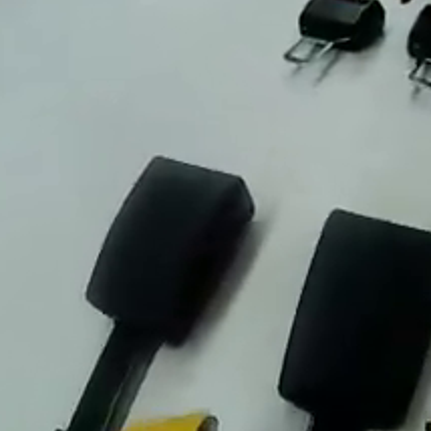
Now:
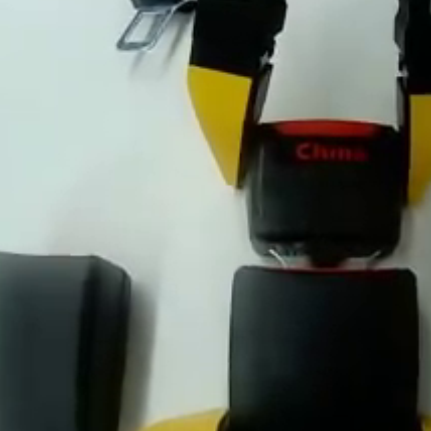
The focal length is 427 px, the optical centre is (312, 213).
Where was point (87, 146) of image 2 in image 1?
[240, 117]
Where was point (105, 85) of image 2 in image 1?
[263, 80]
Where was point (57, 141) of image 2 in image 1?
[215, 108]
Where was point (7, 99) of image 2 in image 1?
[176, 68]
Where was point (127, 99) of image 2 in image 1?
[279, 94]
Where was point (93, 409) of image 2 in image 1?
[197, 284]
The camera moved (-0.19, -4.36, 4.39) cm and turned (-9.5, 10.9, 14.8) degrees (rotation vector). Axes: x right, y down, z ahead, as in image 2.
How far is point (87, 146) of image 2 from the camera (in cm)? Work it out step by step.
In image 1: (240, 117)
Lens distortion: too large to triangulate
Depth ≈ 16.5 cm
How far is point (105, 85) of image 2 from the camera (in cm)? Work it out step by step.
In image 1: (263, 80)
Lens distortion: too large to triangulate
Depth ≈ 17.9 cm
